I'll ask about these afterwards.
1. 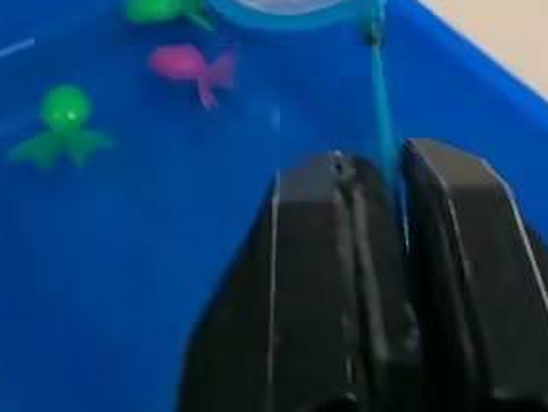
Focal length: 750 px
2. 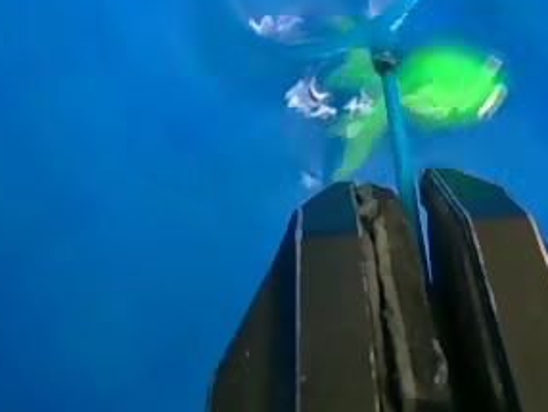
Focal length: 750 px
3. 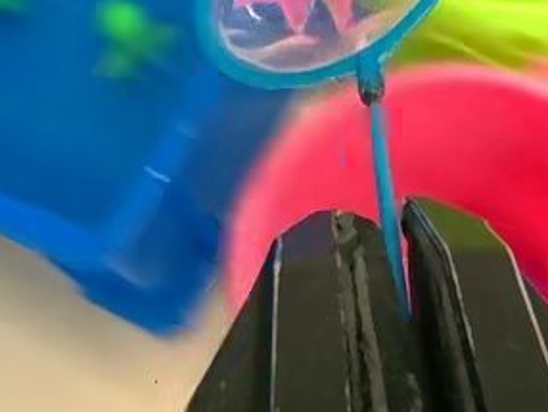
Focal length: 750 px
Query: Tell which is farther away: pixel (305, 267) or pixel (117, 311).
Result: pixel (117, 311)
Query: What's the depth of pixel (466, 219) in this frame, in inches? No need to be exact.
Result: 3 in
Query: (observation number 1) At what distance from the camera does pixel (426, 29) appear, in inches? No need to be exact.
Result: 10 in
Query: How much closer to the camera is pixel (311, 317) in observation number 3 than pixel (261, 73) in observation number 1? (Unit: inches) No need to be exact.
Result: 10 in
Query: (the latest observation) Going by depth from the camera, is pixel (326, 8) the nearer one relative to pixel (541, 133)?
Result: yes
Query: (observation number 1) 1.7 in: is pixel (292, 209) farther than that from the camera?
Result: yes
